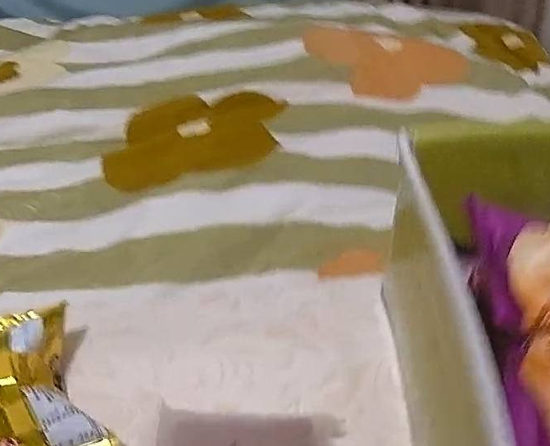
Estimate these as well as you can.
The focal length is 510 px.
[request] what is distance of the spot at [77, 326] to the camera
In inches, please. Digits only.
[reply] 12.4
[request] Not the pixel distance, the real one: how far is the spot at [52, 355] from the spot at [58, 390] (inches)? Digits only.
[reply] 0.9
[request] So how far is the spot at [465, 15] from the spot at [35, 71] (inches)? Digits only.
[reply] 39.8
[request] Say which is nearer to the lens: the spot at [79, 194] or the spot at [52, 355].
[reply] spot at [52, 355]
